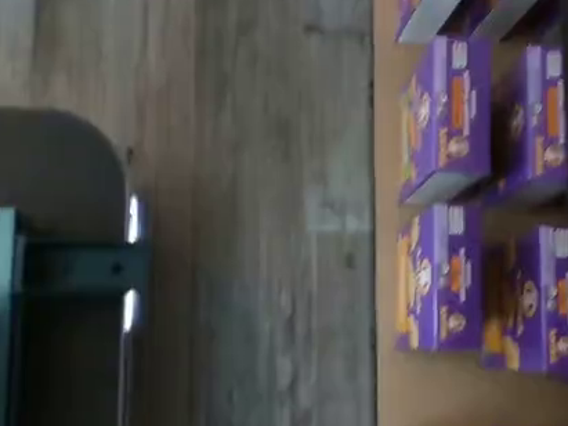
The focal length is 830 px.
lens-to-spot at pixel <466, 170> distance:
79.9 cm
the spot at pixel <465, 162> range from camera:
80.0 cm
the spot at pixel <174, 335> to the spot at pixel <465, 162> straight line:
43.1 cm
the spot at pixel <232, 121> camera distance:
107.5 cm
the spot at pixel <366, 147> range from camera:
107.9 cm
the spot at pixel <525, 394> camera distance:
96.8 cm
